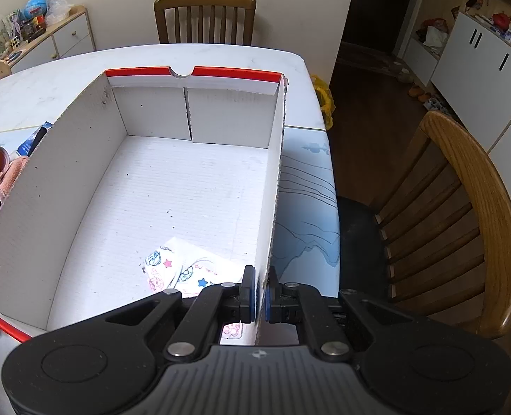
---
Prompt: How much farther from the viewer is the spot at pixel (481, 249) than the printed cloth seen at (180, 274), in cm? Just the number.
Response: 78.2

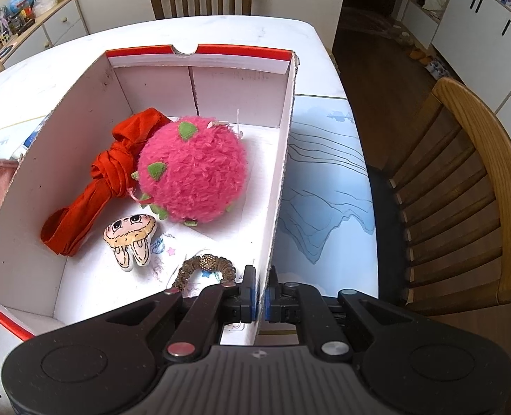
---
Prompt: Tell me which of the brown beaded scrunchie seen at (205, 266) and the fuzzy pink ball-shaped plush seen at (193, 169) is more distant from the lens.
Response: brown beaded scrunchie

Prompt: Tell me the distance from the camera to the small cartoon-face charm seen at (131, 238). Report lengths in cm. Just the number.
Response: 18.9

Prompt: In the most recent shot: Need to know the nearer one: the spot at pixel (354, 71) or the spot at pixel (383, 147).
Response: spot at pixel (383, 147)

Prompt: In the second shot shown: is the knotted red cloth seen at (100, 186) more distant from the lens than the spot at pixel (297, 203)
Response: Nope.

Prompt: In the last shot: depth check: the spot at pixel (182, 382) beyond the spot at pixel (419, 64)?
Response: Nope.

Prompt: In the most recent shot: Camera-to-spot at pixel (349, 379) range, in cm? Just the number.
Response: 4.4

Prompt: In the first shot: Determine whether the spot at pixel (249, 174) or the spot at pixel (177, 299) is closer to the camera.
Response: spot at pixel (177, 299)

